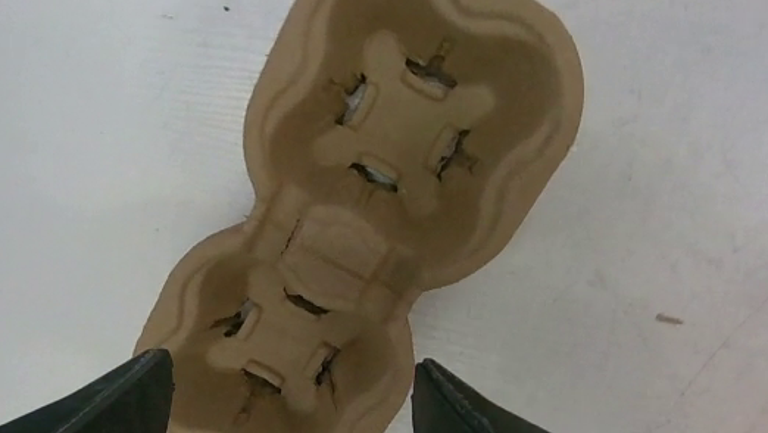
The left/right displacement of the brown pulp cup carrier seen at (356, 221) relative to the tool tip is 2.1 centimeters right.
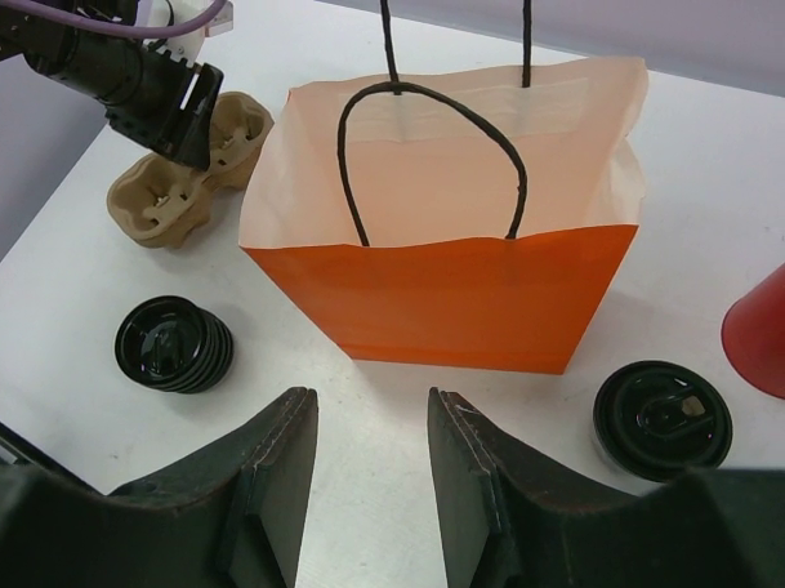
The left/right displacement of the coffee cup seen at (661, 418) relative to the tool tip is 20.6 centimeters right.
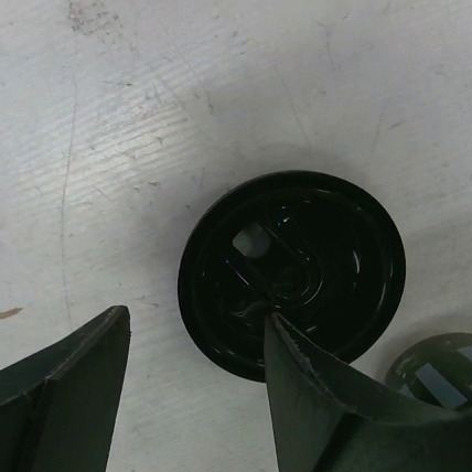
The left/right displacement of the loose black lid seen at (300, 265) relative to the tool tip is 4.2 centimeters right.
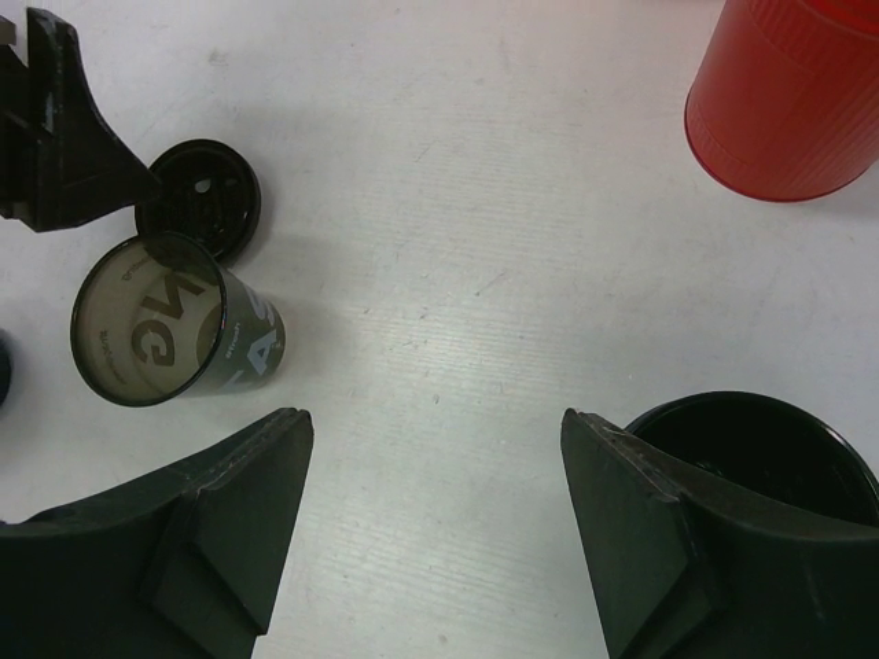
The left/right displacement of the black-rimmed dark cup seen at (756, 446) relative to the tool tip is 11.6 centimeters right.
